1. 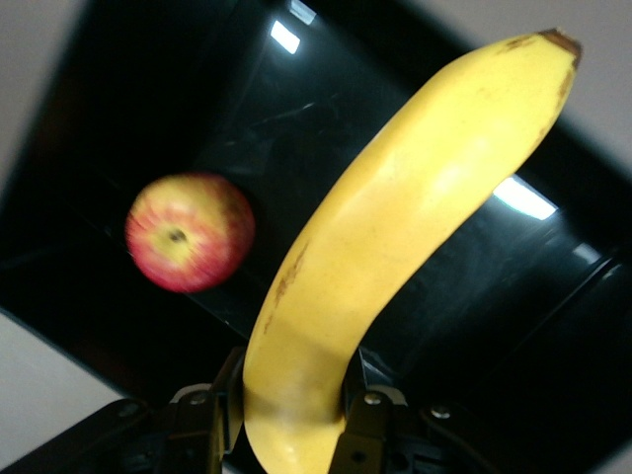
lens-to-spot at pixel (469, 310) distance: 0.274 m
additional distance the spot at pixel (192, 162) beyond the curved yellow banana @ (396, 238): 0.164 m
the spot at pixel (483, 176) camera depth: 0.103 m
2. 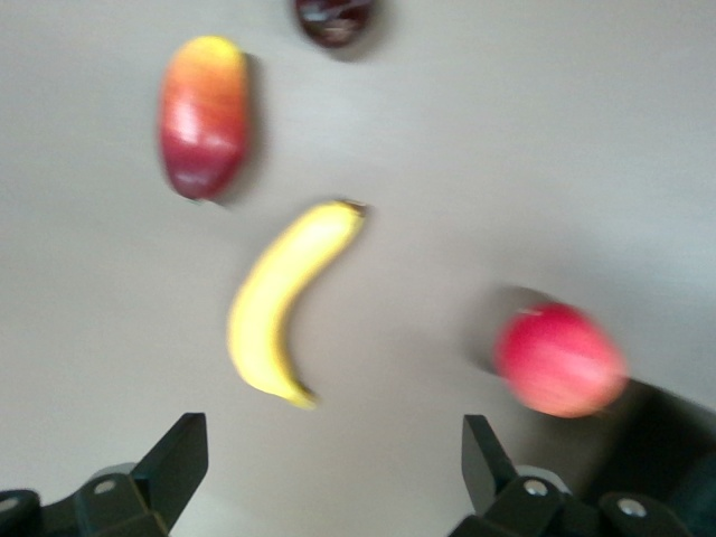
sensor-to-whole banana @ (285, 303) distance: 0.363 m
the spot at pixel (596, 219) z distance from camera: 0.323 m
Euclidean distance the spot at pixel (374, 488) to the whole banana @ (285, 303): 0.200 m
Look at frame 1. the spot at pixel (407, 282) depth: 0.273 m
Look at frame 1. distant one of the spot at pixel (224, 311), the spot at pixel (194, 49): The spot at pixel (224, 311)
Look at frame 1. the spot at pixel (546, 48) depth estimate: 0.097 m
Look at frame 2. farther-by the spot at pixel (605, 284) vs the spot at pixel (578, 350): 0.051 m
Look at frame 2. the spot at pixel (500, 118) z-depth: 0.321 m
